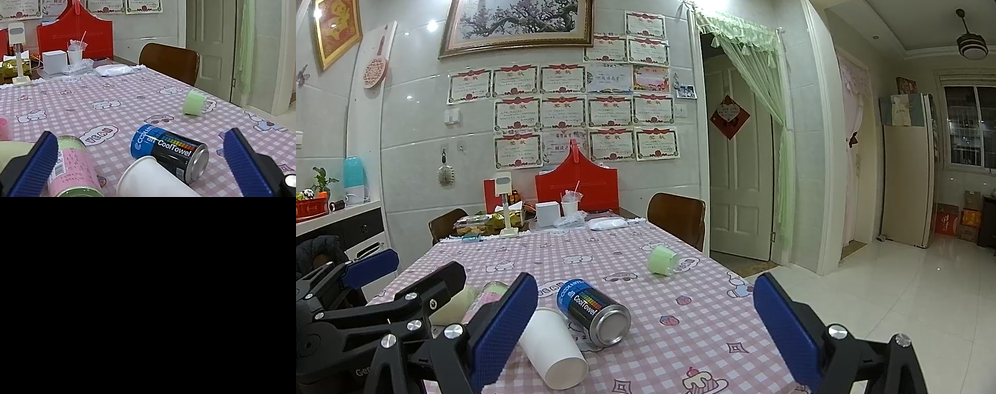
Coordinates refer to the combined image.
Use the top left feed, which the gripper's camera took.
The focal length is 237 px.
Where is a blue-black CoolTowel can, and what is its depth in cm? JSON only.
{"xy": [170, 152], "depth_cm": 32.1}
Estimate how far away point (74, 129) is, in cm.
49.8
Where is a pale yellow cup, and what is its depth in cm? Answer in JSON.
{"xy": [0, 158], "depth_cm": 26.7}
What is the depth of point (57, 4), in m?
1.317
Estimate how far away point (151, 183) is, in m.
0.250
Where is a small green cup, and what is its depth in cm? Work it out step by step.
Location: (194, 102)
Endpoints: (190, 115), (198, 91)
Span in pixels = √((198 - 190)² + (115 - 91)²) = 25 px
Physical span ≈ 5.8 cm
Depth = focal length × physical span / span in pixels = 237 × 5.8 / 25 = 55.0 cm
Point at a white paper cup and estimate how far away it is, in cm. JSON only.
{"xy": [159, 192], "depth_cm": 24.0}
